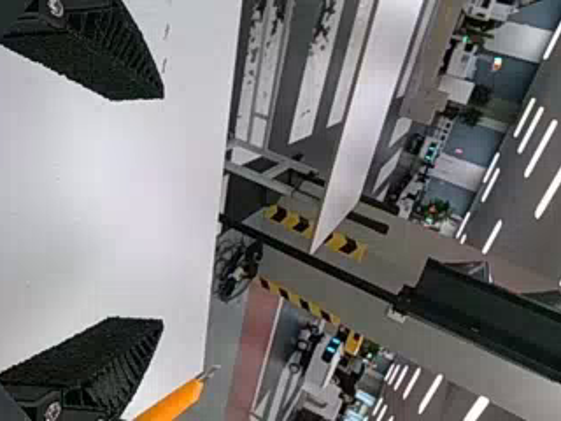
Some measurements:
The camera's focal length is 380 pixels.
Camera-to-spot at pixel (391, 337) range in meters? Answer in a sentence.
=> The spot at pixel (391, 337) lies at roughly 2.72m from the camera.
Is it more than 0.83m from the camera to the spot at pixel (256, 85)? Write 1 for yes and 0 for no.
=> 1
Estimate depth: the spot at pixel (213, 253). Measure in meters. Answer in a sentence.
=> In this image, the depth of the spot at pixel (213, 253) is roughly 0.73m.
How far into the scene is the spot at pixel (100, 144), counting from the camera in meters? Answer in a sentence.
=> The z-distance from the camera to the spot at pixel (100, 144) is 0.41m.
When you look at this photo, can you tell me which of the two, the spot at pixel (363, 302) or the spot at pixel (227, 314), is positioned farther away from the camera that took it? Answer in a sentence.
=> Between the spot at pixel (363, 302) and the spot at pixel (227, 314), the more distant from the lens is the spot at pixel (227, 314).
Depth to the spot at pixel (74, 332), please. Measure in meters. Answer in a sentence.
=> In this image, the depth of the spot at pixel (74, 332) is roughly 0.49m.
